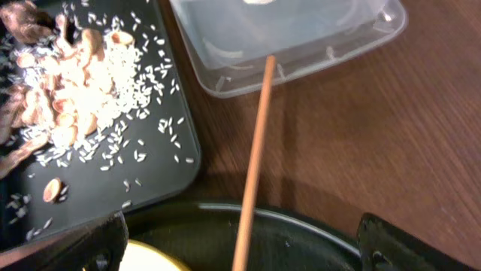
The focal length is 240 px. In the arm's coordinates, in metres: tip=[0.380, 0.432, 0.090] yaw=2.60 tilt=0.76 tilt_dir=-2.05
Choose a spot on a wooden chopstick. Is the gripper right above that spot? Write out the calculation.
Wooden chopstick: pixel (241, 255)
Where the gripper would land: (244, 222)
Error right in the image: about -0.003 m
Error up in the image: about -0.019 m
Image right, in the arm's axes = (cos(yaw), sin(yaw)) = (cos(2.60), sin(2.60)) = (-0.857, 0.516)
Image up, in the arm's axes = (-sin(yaw), cos(yaw)) = (-0.516, -0.857)
Move = error right * image right + error up * image up = -0.003 * (-0.857, 0.516) + (-0.019) * (-0.516, -0.857) = (0.012, 0.015) m
Target = tip + move = (0.380, 0.432) + (0.012, 0.015) = (0.392, 0.447) m
Distance to move = sqrt(0.012^2 + 0.015^2) = 0.019 m
Lined up (within 0.02 m)? 0.019 < 0.02, so yes
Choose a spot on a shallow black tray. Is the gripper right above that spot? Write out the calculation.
Shallow black tray: pixel (98, 195)
Where the gripper would land: (244, 222)
Error right in the image: about -0.119 m
Error up in the image: about 0.019 m
Image right, in the arm's axes = (cos(yaw), sin(yaw)) = (cos(2.60), sin(2.60)) = (-0.857, 0.516)
Image up, in the arm's axes = (-sin(yaw), cos(yaw)) = (-0.516, -0.857)
Move = error right * image right + error up * image up = -0.119 * (-0.857, 0.516) + 0.019 * (-0.516, -0.857) = (0.092, -0.078) m
Target = tip + move = (0.380, 0.432) + (0.092, -0.078) = (0.472, 0.354) m
Distance to move = sqrt(0.092^2 + (-0.078)^2) = 0.121 m
Lined up (within 0.02 m)? 0.121 >= 0.02, so no
